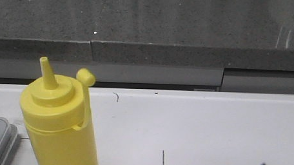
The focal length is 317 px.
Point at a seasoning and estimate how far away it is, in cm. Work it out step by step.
Location: (62, 145)
Opposite edges: (30, 138), (93, 135)
Size in pixels = sqrt((93 - 30)**2 + (138 - 135)**2) = 63 px
Real size ~ 5.8 cm
Distance = focal length * real size / size in pixels = 317 * 5.8 / 63 = 29.2 cm
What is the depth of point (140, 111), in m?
0.53
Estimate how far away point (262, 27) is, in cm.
55.3
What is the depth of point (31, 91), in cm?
28.0
